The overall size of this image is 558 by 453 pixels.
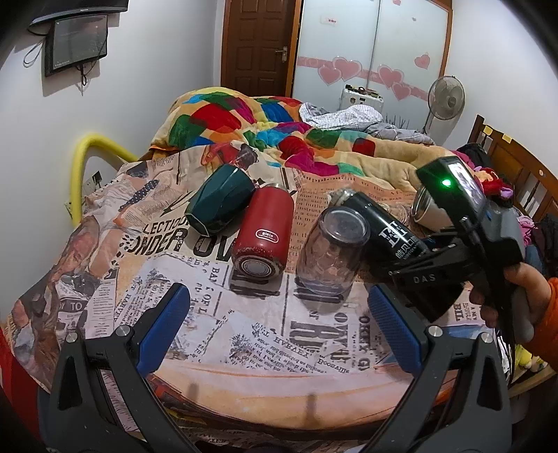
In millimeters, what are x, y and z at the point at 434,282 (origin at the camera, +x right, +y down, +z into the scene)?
(153, 57, 165)

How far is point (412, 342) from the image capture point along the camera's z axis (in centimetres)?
6.3

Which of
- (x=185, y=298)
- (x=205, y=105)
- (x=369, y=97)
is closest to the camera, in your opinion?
(x=185, y=298)

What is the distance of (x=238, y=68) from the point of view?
2143 mm

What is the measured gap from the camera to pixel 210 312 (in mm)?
211

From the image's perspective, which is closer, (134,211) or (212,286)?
(212,286)

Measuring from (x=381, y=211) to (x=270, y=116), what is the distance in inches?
31.04

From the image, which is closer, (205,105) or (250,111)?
(205,105)

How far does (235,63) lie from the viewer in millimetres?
2093

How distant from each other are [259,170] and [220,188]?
0.260 metres

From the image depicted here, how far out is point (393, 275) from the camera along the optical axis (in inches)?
8.39

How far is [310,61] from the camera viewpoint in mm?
1571

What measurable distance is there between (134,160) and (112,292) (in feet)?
4.147

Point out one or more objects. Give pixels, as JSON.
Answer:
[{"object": "glass", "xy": [329, 251]}]

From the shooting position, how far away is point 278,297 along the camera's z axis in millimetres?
230

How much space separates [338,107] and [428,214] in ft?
6.428

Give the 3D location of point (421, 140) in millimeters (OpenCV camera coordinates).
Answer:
(581, -343, 686)

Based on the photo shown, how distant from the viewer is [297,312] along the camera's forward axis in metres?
0.219
